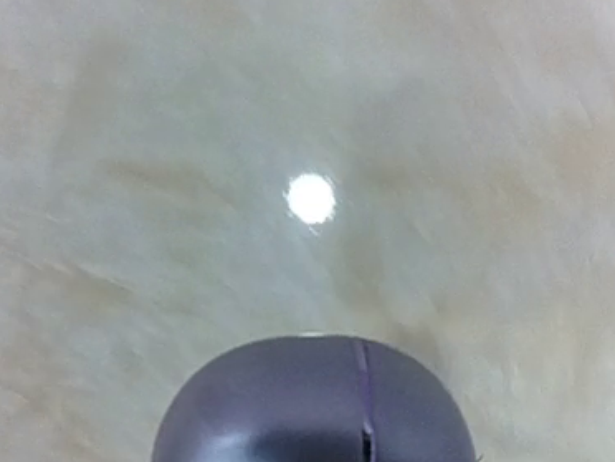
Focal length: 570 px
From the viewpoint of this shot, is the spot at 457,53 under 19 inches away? yes
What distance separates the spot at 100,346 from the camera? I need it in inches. 8.9
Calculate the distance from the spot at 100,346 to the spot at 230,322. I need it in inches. 2.3
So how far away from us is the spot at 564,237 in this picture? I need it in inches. 8.6
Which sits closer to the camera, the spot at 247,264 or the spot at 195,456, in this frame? spot at 195,456
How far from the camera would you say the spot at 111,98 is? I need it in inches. 9.3
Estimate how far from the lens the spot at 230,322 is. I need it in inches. 8.8
